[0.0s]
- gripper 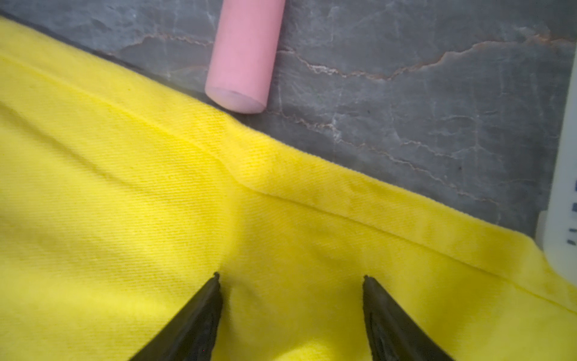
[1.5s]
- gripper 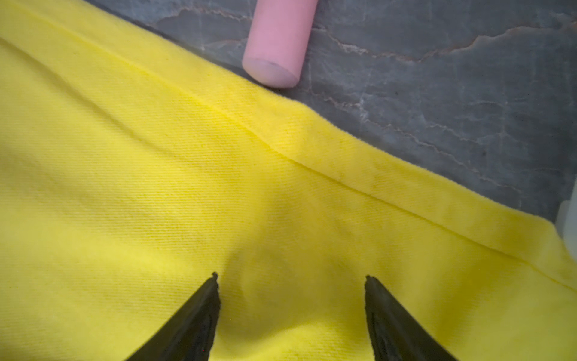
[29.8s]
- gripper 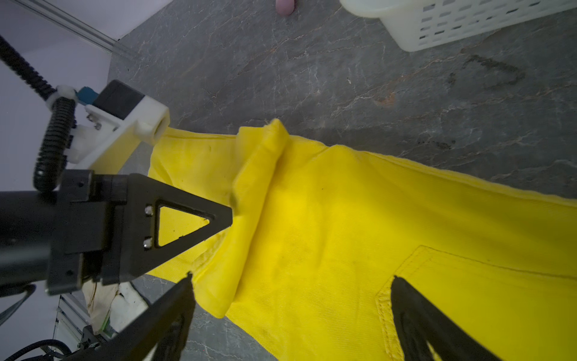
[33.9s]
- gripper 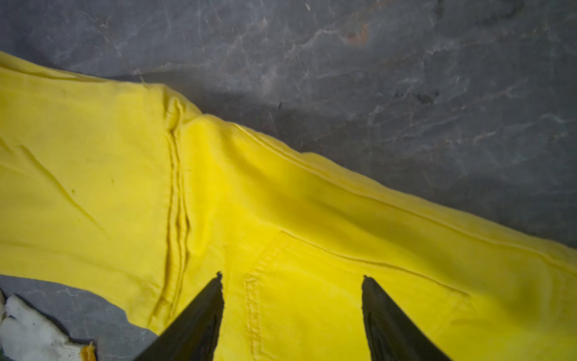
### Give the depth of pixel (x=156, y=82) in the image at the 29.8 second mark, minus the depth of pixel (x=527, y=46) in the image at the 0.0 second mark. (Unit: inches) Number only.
13.6

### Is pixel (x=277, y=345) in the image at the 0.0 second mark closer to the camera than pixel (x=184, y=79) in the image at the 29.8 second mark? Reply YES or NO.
YES

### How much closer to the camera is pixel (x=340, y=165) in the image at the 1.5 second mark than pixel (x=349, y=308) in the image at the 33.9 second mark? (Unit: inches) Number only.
2.4

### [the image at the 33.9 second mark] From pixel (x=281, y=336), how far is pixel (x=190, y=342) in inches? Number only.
5.4

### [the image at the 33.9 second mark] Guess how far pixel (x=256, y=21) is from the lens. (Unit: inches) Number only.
7.0

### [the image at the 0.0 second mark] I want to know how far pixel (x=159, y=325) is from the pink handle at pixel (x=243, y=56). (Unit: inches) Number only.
4.5

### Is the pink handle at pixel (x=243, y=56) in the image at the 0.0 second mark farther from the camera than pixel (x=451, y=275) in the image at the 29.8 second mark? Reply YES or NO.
NO

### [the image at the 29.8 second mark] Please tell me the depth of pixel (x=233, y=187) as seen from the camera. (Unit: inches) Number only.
7.7

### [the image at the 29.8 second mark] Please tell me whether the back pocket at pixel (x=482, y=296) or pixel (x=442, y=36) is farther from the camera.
pixel (x=442, y=36)

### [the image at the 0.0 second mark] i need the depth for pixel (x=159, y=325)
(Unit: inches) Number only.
3.6

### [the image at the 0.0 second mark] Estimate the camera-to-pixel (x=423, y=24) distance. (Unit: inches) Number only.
4.1

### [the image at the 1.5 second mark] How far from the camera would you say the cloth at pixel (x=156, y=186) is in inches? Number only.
3.8

